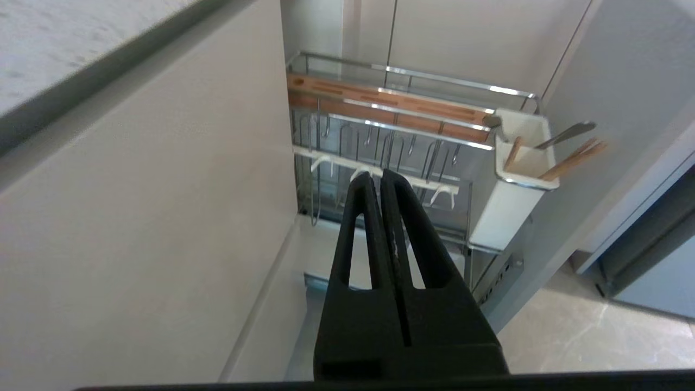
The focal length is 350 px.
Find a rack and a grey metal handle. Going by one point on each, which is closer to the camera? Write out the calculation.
Rack: pixel (401, 131), depth ≈ 57.9 cm
Grey metal handle: pixel (565, 133), depth ≈ 45.5 cm
Depths: 45.5 < 57.9
Closer: grey metal handle
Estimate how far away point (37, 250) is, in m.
0.15
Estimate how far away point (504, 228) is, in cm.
53.2
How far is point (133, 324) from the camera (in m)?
0.23
